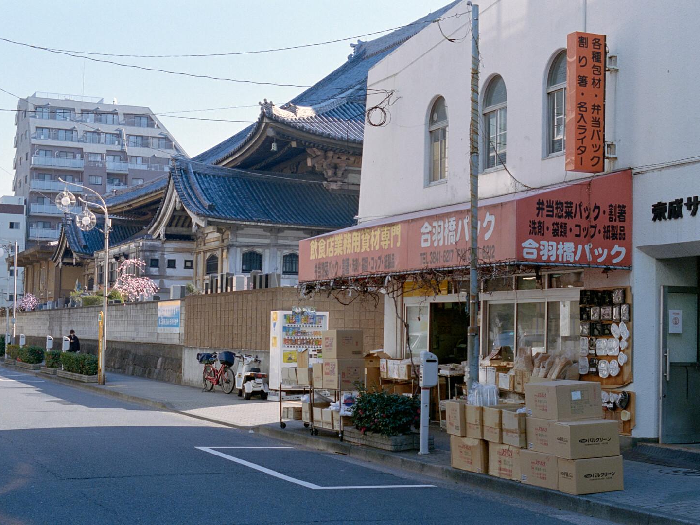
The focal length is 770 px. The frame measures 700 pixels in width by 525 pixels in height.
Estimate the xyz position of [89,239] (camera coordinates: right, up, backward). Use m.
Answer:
(-15.47, 1.34, -45.88)

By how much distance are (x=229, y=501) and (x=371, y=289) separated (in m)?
8.88

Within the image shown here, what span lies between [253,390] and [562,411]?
1249 cm

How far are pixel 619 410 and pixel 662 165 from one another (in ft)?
11.4

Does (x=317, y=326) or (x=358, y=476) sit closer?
(x=358, y=476)

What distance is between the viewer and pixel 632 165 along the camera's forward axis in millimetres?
10827

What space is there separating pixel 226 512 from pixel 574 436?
373 centimetres

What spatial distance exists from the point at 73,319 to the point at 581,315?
35636mm

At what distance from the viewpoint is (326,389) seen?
1303 cm

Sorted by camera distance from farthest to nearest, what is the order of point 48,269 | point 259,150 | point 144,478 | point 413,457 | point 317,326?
point 48,269
point 259,150
point 317,326
point 413,457
point 144,478

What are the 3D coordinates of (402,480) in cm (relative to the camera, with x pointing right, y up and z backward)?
(67, -276, -975)

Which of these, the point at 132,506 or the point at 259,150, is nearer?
the point at 132,506

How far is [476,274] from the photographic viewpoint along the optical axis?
35.2 ft

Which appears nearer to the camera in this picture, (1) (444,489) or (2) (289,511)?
(2) (289,511)

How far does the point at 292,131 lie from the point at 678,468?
776 inches

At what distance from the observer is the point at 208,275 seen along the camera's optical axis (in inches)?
1241

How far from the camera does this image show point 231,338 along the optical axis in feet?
73.4

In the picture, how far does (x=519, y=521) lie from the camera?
7534 mm

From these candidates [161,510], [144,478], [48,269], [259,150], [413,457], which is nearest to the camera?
[161,510]

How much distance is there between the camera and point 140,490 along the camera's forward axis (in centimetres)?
825

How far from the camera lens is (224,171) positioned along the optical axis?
3112 centimetres

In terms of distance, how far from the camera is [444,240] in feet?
38.2

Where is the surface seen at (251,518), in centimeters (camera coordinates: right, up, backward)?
(-90, -235, -708)
